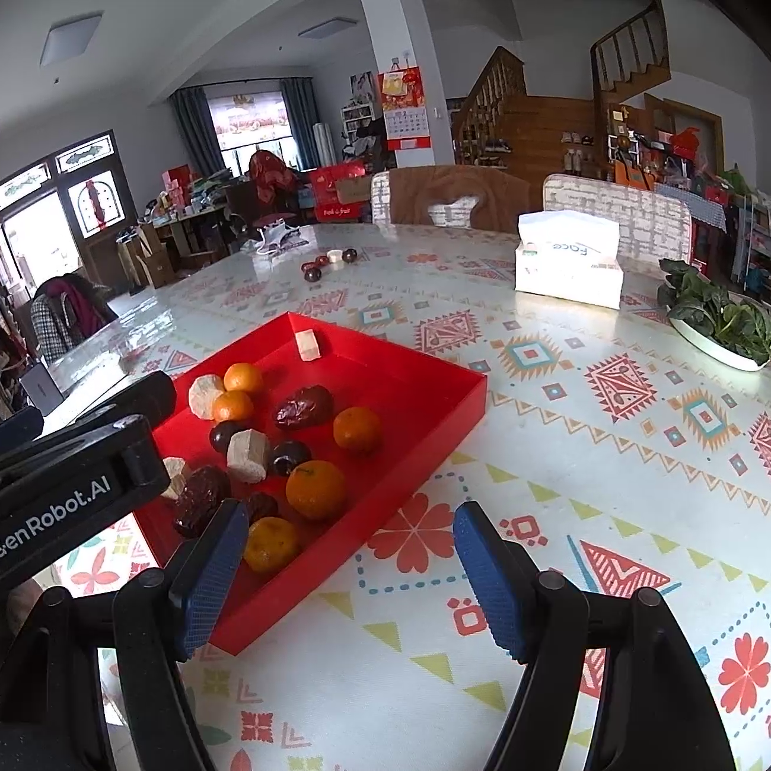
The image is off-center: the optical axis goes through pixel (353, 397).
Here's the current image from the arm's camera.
**where is the mandarin relative to the camera? answer as x, y, z in mm, using x forward, y left, z up.**
[200, 19, -45]

**What is the position of the date expressed in the camera frame? Axes: x forward, y left, z up. Answer in mm.**
[267, 33, 2]

